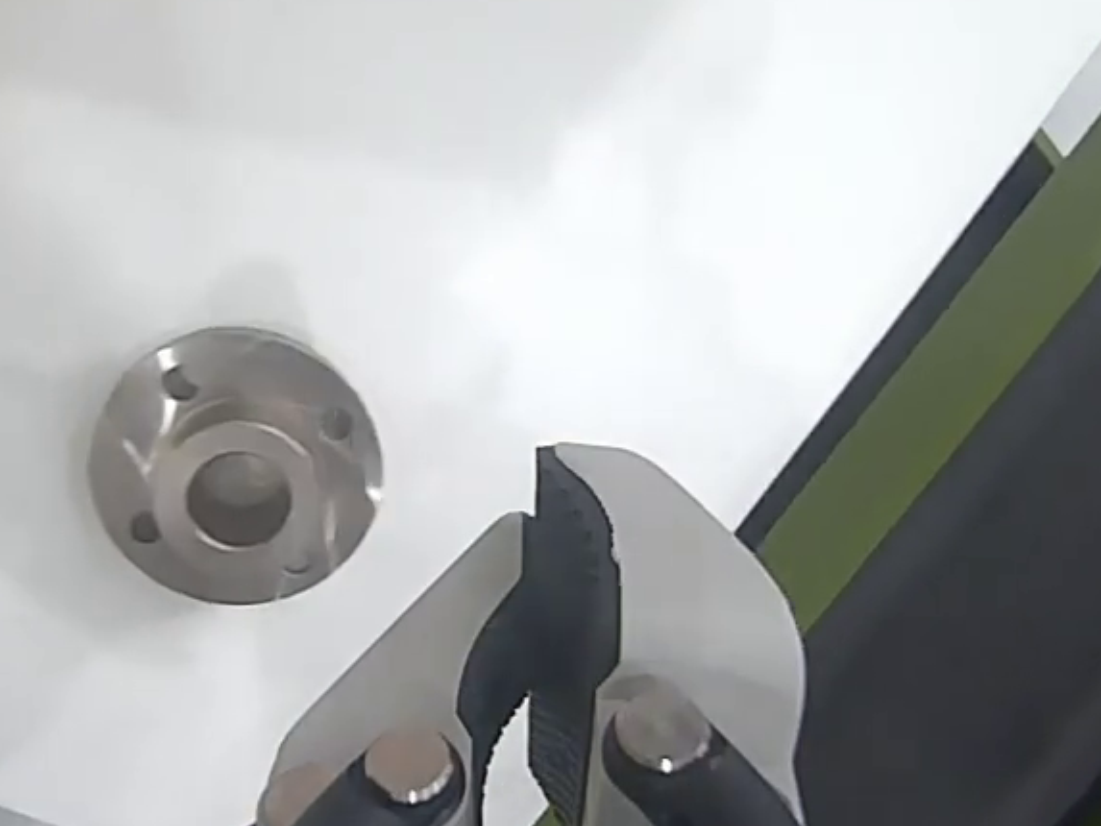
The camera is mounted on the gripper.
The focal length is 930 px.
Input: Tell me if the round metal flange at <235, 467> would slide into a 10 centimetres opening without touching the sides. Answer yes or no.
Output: Yes
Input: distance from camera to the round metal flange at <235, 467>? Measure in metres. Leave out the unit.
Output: 0.177
